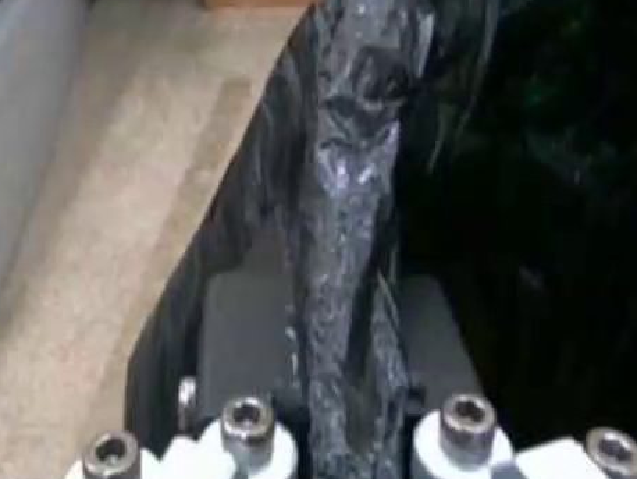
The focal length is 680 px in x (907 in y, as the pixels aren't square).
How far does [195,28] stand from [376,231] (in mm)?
1002

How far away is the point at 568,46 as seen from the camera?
0.169 m

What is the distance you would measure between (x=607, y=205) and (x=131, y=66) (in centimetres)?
87.4

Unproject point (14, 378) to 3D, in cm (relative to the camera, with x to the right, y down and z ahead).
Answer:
(-27.5, 9.4, 58.2)

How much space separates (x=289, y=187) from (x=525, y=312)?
10.8 cm

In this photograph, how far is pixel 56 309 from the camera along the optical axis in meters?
0.639

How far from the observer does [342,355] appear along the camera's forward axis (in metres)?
0.100

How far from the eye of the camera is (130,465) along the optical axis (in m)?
0.086

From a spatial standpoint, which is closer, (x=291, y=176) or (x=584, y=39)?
(x=291, y=176)

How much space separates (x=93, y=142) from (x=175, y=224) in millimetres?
190

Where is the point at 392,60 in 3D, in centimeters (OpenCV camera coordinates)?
(1.2, -2.2, 11.3)

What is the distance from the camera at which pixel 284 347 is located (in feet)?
0.345

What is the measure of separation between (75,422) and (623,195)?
1.549 ft

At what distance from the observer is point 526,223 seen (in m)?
0.198

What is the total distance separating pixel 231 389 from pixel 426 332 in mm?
35

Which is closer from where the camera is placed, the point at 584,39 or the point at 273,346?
the point at 273,346

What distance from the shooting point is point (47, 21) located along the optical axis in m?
0.799

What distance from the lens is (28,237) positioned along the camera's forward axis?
0.715 metres

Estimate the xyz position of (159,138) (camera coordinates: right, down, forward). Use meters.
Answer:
(-0.204, -0.096, 0.847)

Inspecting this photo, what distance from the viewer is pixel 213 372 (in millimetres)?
102
